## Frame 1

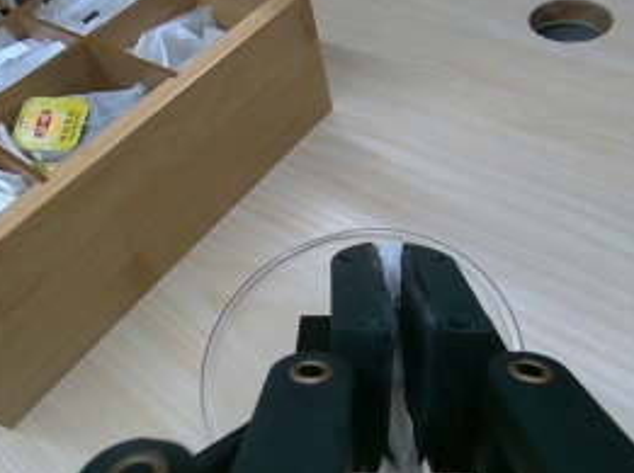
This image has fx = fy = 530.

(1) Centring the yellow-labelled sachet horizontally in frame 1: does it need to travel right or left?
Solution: Right
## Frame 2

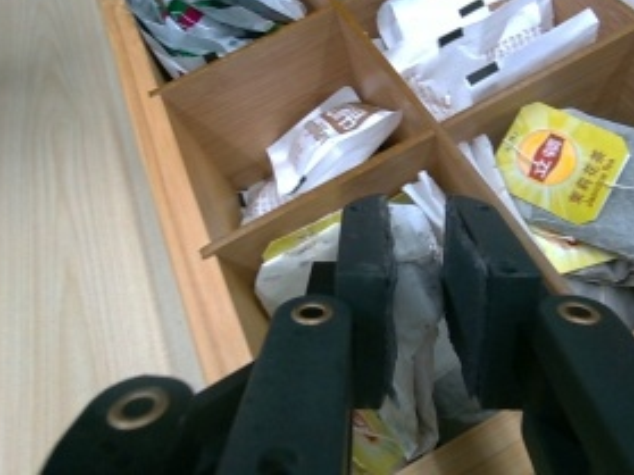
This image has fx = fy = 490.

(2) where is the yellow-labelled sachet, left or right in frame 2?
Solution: Right
